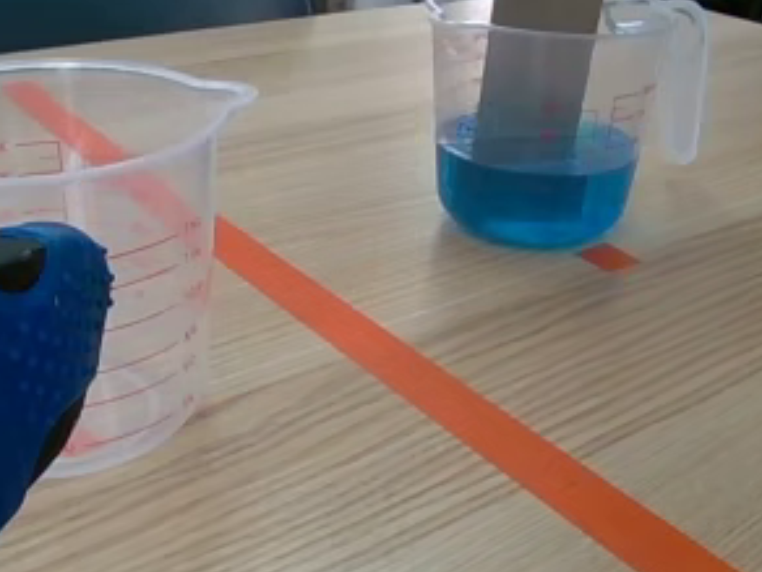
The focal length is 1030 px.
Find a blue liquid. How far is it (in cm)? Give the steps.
Position in the image: (551, 197)
Edges: (439, 178), (627, 192)
Span in pixels = √((627 - 439)² + (192 - 178)²) = 189 px
True span ≈ 7.2 cm
Distance = focal length · true span / span in pixels = 1030 · 7.2 / 189 = 39.2 cm
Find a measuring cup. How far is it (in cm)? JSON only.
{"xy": [538, 124], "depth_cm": 36.6}
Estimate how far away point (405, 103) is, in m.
0.56
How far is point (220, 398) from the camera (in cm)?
29.6
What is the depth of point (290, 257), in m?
0.38
